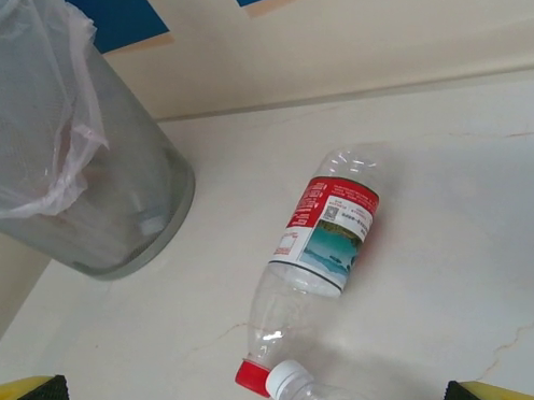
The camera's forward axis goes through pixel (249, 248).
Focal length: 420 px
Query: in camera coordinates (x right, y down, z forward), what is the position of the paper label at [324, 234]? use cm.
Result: (6.1, -1.1, 34.6)
